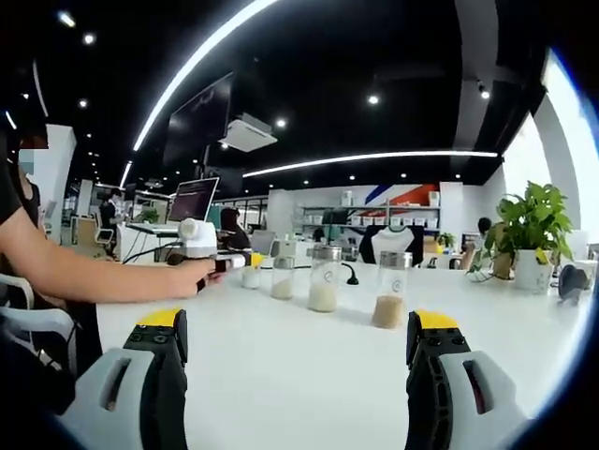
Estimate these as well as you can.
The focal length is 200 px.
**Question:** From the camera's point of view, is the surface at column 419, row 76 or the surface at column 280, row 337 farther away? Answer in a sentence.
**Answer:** Comparing the surface at column 280, row 337 with the surface at column 419, row 76, the object at greater depth is the surface at column 419, row 76.

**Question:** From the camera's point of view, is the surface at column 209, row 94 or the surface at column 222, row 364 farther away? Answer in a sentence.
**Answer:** Comparing the surface at column 222, row 364 with the surface at column 209, row 94, the object at greater depth is the surface at column 209, row 94.

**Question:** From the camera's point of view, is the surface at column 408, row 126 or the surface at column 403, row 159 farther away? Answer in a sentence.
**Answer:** Comparing the surface at column 403, row 159 with the surface at column 408, row 126, the object at greater depth is the surface at column 403, row 159.

